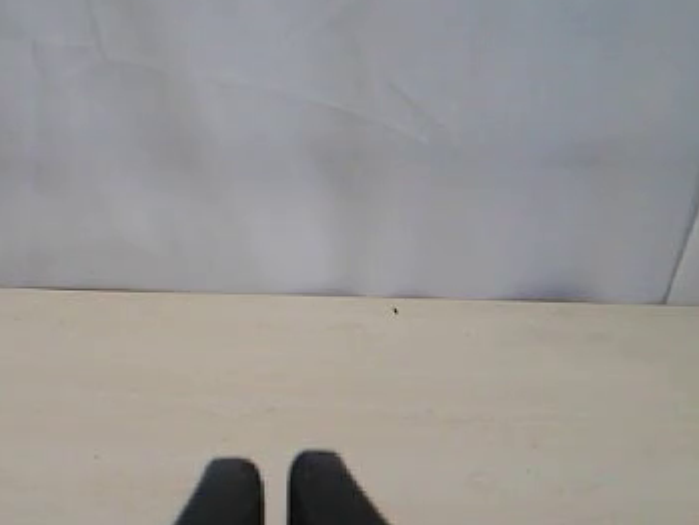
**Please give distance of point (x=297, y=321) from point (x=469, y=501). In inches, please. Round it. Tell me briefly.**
Estimated: 9 in.

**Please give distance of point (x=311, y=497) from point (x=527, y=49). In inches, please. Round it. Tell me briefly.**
Estimated: 24 in.

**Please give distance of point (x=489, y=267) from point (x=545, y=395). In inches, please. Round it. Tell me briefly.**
Estimated: 6 in.

